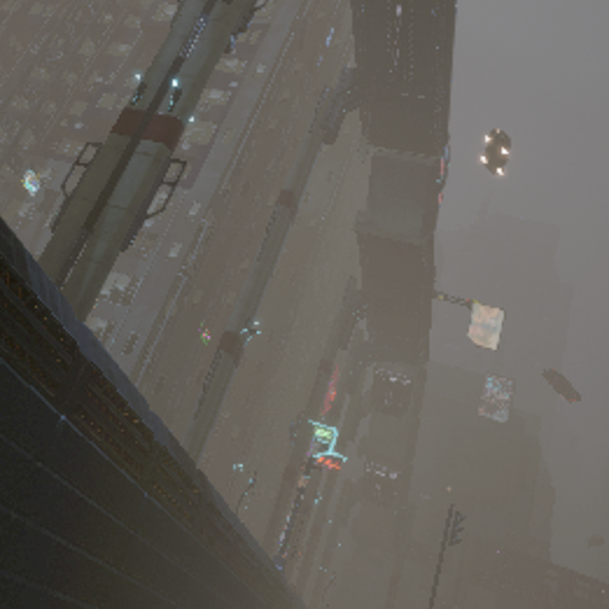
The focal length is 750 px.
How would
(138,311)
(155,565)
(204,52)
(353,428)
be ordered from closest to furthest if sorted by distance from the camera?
1. (155,565)
2. (204,52)
3. (138,311)
4. (353,428)

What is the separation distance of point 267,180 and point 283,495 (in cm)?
2380

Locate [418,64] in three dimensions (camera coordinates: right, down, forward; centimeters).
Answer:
(680, -1449, 4391)

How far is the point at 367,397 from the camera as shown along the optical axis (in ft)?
274

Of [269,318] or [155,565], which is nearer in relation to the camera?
[155,565]

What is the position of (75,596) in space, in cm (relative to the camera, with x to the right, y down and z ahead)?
(-535, 654, 1817)

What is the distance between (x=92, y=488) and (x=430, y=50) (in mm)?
33984

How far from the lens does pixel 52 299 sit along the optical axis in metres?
14.7

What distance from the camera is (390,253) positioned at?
59182 mm

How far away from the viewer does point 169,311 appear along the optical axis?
4209 cm

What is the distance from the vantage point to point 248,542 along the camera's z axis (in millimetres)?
34947

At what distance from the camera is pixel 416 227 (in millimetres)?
55856

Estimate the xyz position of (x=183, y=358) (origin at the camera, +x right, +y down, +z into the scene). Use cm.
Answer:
(-772, 309, 4740)

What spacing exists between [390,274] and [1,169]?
31.8 meters

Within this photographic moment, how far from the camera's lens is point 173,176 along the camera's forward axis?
46.2m

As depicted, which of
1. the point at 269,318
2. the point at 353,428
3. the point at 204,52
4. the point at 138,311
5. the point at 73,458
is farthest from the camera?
the point at 353,428

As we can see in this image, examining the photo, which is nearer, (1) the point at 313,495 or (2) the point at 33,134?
(2) the point at 33,134

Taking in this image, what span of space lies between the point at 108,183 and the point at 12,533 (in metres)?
10.8

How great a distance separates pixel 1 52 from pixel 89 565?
1909 inches

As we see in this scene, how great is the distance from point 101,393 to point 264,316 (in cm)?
5166

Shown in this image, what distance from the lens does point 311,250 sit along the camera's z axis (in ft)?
236

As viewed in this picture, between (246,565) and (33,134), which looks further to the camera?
(33,134)

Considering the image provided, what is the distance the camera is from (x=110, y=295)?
141 feet
